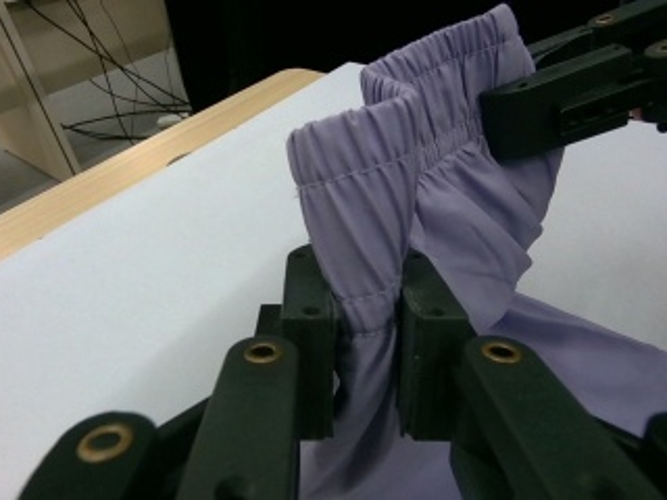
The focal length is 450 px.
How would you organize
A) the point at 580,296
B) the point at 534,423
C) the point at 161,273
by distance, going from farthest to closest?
the point at 161,273 → the point at 580,296 → the point at 534,423

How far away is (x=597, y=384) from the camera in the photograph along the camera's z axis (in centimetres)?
21.9

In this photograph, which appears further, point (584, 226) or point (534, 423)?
point (584, 226)

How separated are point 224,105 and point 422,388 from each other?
0.522 m

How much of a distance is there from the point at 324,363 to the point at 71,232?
31.9 cm

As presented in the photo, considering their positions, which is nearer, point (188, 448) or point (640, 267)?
point (188, 448)

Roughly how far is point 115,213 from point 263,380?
32.8 cm

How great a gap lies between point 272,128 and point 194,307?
0.763ft

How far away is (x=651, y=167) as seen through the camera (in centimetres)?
36.5

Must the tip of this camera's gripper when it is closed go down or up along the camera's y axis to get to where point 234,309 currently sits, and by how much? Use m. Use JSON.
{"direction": "down", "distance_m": 0.028}

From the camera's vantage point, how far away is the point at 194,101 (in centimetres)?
145.5

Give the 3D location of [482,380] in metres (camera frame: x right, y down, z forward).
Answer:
(0.021, 0.018, 0.064)

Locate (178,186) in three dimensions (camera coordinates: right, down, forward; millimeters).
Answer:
(-130, -53, 372)

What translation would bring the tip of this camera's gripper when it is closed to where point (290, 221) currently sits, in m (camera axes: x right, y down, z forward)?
(-0.037, -0.028, 0.217)

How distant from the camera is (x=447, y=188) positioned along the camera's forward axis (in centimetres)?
12.7

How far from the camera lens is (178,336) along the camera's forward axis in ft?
0.835

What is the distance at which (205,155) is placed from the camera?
409 millimetres

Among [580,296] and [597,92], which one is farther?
[580,296]

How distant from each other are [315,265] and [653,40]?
146 mm

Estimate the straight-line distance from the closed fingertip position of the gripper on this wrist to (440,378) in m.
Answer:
0.039

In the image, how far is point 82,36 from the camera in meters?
1.416

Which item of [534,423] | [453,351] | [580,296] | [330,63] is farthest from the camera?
[330,63]

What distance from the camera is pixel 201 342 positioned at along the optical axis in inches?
9.91

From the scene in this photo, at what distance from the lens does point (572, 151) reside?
388mm

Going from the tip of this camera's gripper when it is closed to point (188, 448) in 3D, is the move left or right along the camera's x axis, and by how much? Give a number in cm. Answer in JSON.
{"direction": "left", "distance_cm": 2.7}

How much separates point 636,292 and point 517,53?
0.200 metres

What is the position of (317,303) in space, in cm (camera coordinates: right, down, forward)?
(-0.3, 1.0, 8.3)
